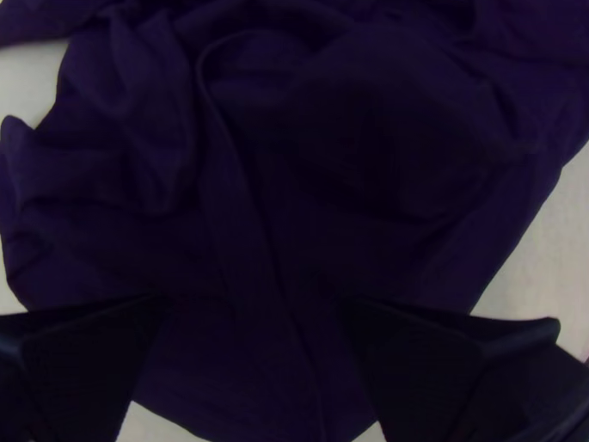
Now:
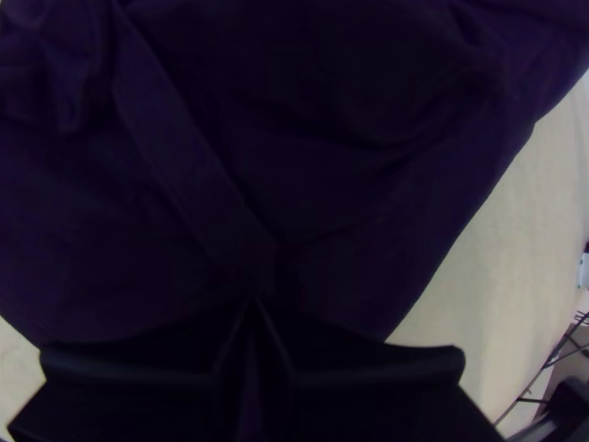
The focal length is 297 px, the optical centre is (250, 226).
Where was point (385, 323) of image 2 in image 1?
hidden
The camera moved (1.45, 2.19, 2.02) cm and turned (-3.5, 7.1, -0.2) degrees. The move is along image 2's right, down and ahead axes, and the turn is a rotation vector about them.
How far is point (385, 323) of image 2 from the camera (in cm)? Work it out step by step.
Match in image 1: hidden, so can't triangulate
Estimated depth ≈ 13.1 cm
